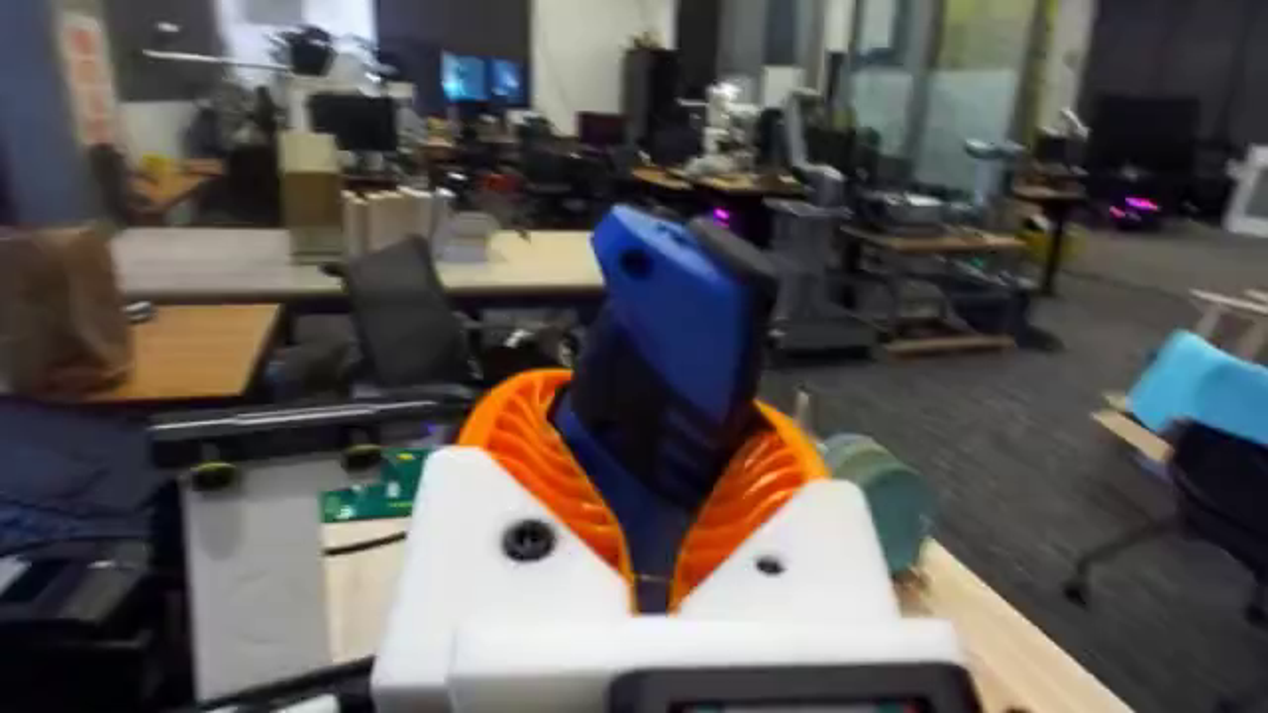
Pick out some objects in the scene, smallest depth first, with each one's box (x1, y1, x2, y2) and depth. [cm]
- wooden desk: [323, 521, 1129, 713], 65.0 cm
- green circuit board: [319, 448, 432, 523], 83.4 cm
- brown paper bag: [0, 226, 131, 398], 120.3 cm
- wooden desk: [83, 305, 281, 404], 149.9 cm
- black office chair: [331, 240, 567, 390], 171.6 cm
- black office chair: [1064, 422, 1268, 711], 177.3 cm
- wooden desk: [111, 228, 604, 307], 217.5 cm
- black office chair: [87, 145, 141, 226], 275.6 cm
- wooden desk: [131, 158, 224, 216], 368.6 cm
- wooden desk: [842, 226, 1024, 255], 428.5 cm
- wooden desk: [693, 172, 806, 198], 485.2 cm
- black computer monitor: [309, 93, 398, 153], 521.7 cm
- wooden desk: [1010, 184, 1088, 295], 537.2 cm
- wooden desk: [630, 166, 691, 192], 563.9 cm
- black office chair: [519, 145, 573, 228], 610.2 cm
- black office chair: [606, 145, 646, 202], 610.7 cm
- black computer monitor: [440, 51, 489, 103], 635.9 cm
- black computer monitor: [489, 59, 525, 107], 647.1 cm
- black computer monitor: [577, 111, 626, 149], 669.1 cm

